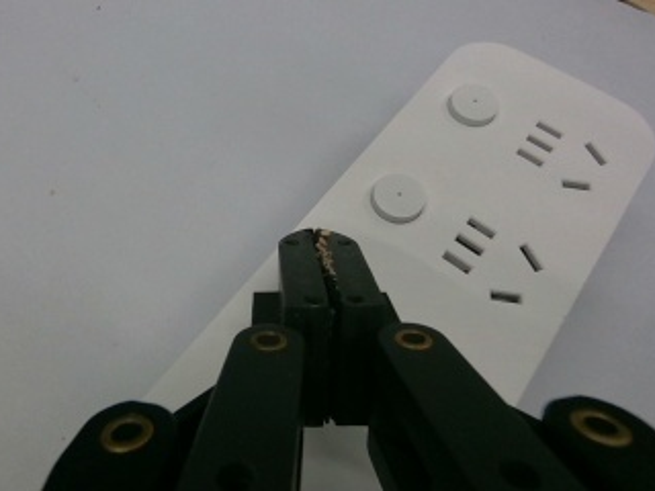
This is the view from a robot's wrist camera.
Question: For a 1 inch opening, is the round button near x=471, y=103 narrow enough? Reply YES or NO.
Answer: YES.

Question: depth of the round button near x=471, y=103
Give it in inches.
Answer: 5.4

